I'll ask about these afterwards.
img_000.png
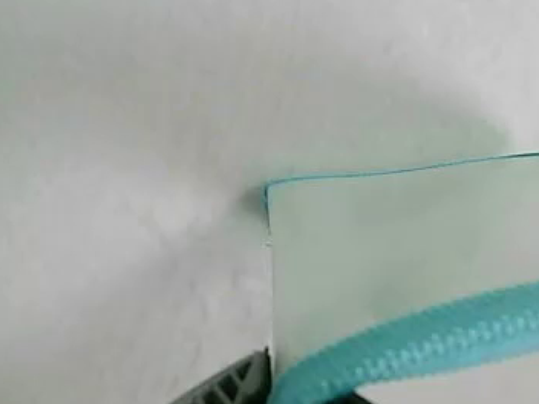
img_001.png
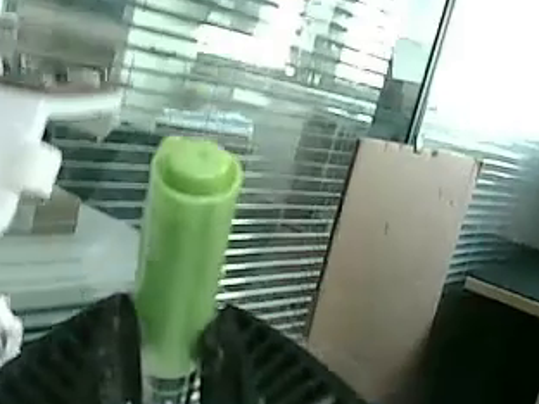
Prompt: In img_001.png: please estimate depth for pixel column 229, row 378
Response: The camera is separated from pixel column 229, row 378 by 4.7 inches.

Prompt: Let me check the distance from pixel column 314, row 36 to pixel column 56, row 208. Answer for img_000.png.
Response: The Euclidean distance from pixel column 314, row 36 to pixel column 56, row 208 measures 5.2 inches.

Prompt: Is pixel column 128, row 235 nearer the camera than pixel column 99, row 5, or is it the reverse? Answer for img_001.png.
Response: When pixel column 128, row 235 and pixel column 99, row 5 are compared by distance to the camera, the closer is pixel column 99, row 5.

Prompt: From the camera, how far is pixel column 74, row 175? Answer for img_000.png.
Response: From where the picture was taken, pixel column 74, row 175 is about 11.6 inches away.

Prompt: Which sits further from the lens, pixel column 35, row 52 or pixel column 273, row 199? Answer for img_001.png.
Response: Looking at pixel column 273, row 199 and pixel column 35, row 52, the one further back is pixel column 273, row 199.

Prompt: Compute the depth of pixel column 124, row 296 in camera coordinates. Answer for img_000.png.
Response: The image puts pixel column 124, row 296 at a depth of 11.3 inches.

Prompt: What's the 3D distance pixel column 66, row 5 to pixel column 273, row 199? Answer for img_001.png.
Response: The straight-line distance between pixel column 66, row 5 and pixel column 273, row 199 is 19.3 inches.

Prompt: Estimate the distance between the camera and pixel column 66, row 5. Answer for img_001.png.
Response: The depth at pixel column 66, row 5 is 32.3 inches.

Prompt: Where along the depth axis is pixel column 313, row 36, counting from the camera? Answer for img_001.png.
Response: The distance between the camera and pixel column 313, row 36 comes out to 45.7 inches.

